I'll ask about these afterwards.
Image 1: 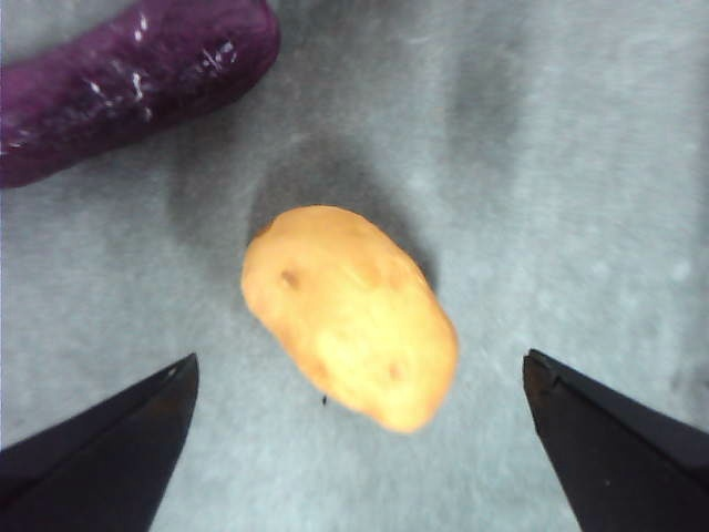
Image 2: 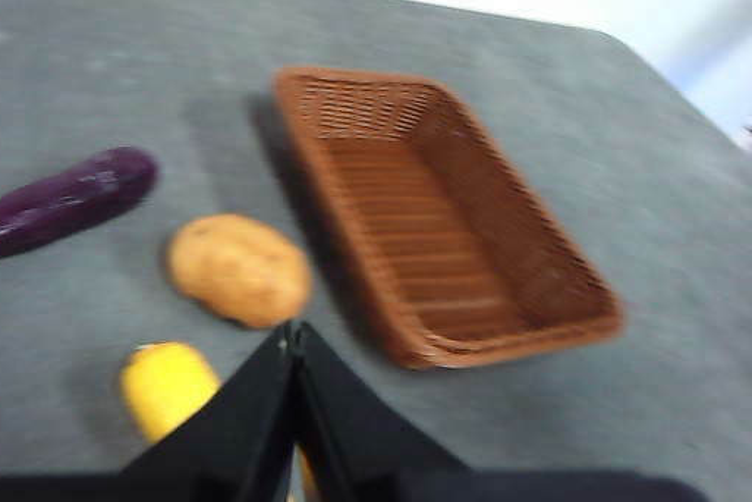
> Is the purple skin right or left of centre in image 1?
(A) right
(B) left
B
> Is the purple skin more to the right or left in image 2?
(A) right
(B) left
B
